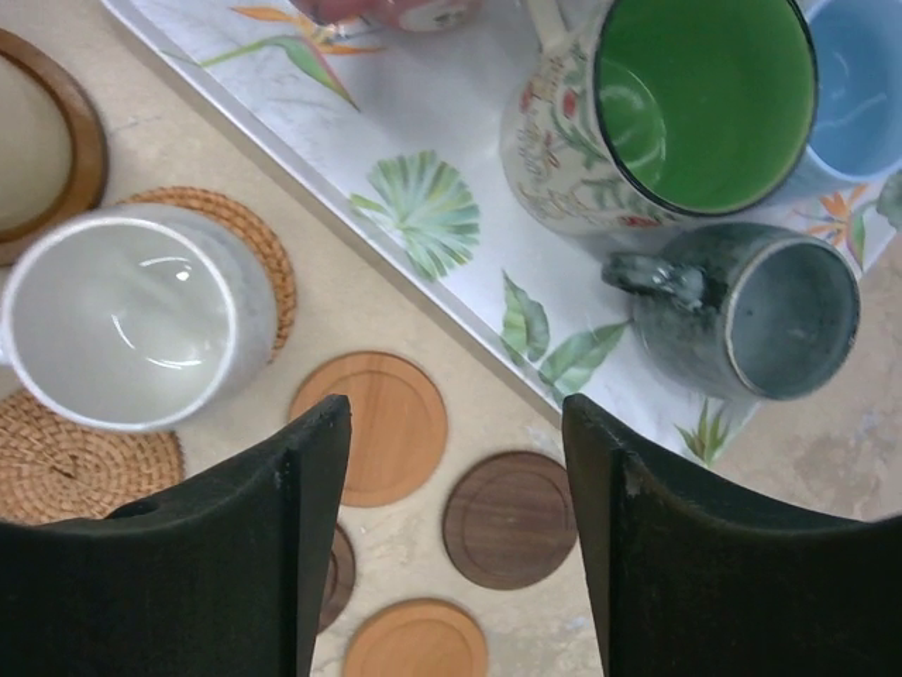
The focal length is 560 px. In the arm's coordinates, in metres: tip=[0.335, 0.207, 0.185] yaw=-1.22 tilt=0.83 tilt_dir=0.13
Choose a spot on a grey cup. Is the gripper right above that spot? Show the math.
Grey cup: pixel (725, 278)
Spot straight below the gripper: (388, 348)
Offset right in the image: about 0.149 m
Offset up in the image: about 0.037 m
Image right, in the arm's axes = (cos(yaw), sin(yaw)) = (cos(-1.22), sin(-1.22)) = (0.344, -0.939)
Image up, in the arm's axes = (-sin(yaw), cos(yaw)) = (0.939, 0.344)
Move = offset right * image right + offset up * image up = 0.149 * (0.344, -0.939) + 0.037 * (0.939, 0.344) = (0.086, -0.127) m
Goal = tip + move = (0.335, 0.207) + (0.086, -0.127) = (0.421, 0.080) m
Distance to move = sqrt(0.086^2 + (-0.127)^2) = 0.153 m
Lined up (within 0.02 m)? 0.153 >= 0.02, so no
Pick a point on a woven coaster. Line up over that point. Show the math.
Woven coaster: pixel (214, 205)
Spot straight below the gripper: (388, 348)
Offset right in the image: about -0.087 m
Offset up in the image: about 0.077 m
Image right, in the arm's axes = (cos(yaw), sin(yaw)) = (cos(-1.22), sin(-1.22)) = (0.344, -0.939)
Image up, in the arm's axes = (-sin(yaw), cos(yaw)) = (0.939, 0.344)
Move = offset right * image right + offset up * image up = -0.087 * (0.344, -0.939) + 0.077 * (0.939, 0.344) = (0.042, 0.108) m
Goal = tip + move = (0.335, 0.207) + (0.042, 0.108) = (0.377, 0.315) m
Distance to move = sqrt(0.042^2 + 0.108^2) = 0.116 m
Lined up already (within 0.02 m)? 0.116 >= 0.02, so no
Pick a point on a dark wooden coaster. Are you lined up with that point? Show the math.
Dark wooden coaster: pixel (509, 522)
Spot straight below the gripper: (388, 348)
Offset right in the image: about 0.073 m
Offset up in the image: about -0.110 m
Image right, in the arm's axes = (cos(yaw), sin(yaw)) = (cos(-1.22), sin(-1.22)) = (0.344, -0.939)
Image up, in the arm's axes = (-sin(yaw), cos(yaw)) = (0.939, 0.344)
Move = offset right * image right + offset up * image up = 0.073 * (0.344, -0.939) + (-0.110) * (0.939, 0.344) = (-0.078, -0.106) m
Goal = tip + move = (0.335, 0.207) + (-0.078, -0.106) = (0.257, 0.101) m
Distance to move = sqrt((-0.078)^2 + (-0.106)^2) = 0.132 m
Lined up (within 0.02 m)? 0.132 >= 0.02, so no
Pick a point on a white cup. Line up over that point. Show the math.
White cup: pixel (138, 309)
Spot straight below the gripper: (388, 348)
Offset right in the image: about -0.124 m
Offset up in the image: about 0.024 m
Image right, in the arm's axes = (cos(yaw), sin(yaw)) = (cos(-1.22), sin(-1.22)) = (0.344, -0.939)
Image up, in the arm's axes = (-sin(yaw), cos(yaw)) = (0.939, 0.344)
Move = offset right * image right + offset up * image up = -0.124 * (0.344, -0.939) + 0.024 * (0.939, 0.344) = (-0.020, 0.125) m
Goal = tip + move = (0.335, 0.207) + (-0.020, 0.125) = (0.315, 0.332) m
Distance to move = sqrt((-0.020)^2 + 0.125^2) = 0.127 m
Lined up already (within 0.02 m)? 0.127 >= 0.02, so no
